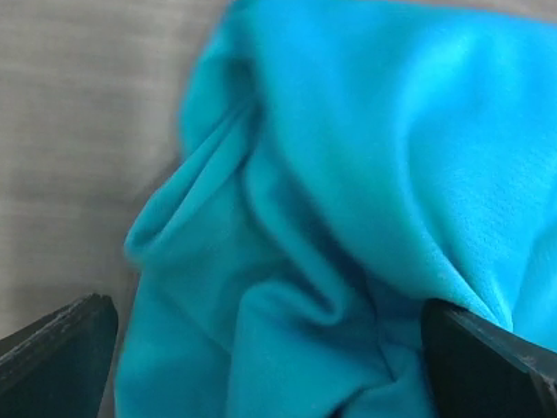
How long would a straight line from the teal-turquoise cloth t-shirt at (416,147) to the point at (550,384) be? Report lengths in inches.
About 2.8 inches.

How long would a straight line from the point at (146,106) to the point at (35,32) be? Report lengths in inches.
About 1.3 inches.

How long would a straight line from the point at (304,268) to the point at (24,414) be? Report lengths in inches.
About 2.9 inches.

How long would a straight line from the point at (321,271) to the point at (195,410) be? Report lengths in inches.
About 2.0 inches.

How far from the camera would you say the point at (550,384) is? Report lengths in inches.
Looks like 3.3 inches.

